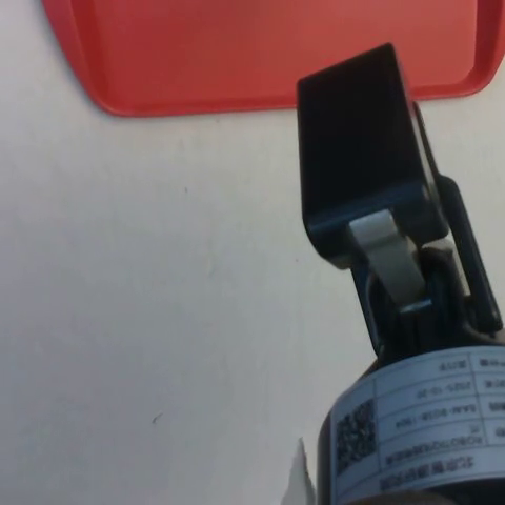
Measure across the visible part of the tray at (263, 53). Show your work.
Physical span ≈ 36.5 cm
Edges: (66, 58), (502, 58)
Apparent span = 502 − 66 = 436 px
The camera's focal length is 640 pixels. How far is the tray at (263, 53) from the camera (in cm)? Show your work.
Depth = focal length × physical span ÷ apparent span = 640 × 36.5 ÷ 436 = 53.6 cm
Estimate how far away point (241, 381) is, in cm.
66.5
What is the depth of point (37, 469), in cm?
66.4
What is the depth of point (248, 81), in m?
0.554
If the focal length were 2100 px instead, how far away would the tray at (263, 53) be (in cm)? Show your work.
Depth = focal length × physical span ÷ apparent span = 2100 × 36.5 ÷ 436 = 175.8 cm
